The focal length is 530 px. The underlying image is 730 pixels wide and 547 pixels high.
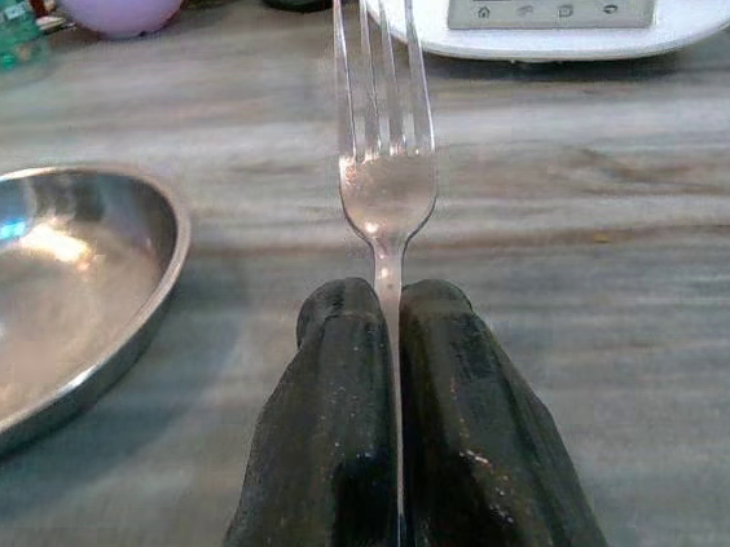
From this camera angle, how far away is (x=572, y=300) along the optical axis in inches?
7.10

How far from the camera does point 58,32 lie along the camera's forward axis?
0.538 meters

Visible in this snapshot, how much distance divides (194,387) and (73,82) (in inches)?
14.18

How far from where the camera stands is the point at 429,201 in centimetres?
12.2

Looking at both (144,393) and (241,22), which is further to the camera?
(241,22)

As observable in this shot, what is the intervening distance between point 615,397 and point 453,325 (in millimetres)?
96

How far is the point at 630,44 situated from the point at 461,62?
10.5 centimetres

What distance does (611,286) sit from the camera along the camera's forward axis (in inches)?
7.27

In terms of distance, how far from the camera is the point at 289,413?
6.5cm

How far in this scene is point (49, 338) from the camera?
0.599 ft

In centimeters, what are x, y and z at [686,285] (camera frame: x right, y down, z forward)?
(10.9, 0.4, 18.2)

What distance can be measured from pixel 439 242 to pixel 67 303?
14.4cm

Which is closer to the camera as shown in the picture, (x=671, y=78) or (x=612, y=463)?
(x=612, y=463)

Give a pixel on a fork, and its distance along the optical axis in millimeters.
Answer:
[381, 163], 129 millimeters

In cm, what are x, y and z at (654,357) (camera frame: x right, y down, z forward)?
(8.6, 2.5, 15.9)

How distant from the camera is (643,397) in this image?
0.148 m

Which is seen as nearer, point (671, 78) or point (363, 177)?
point (363, 177)

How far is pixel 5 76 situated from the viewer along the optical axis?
438 millimetres
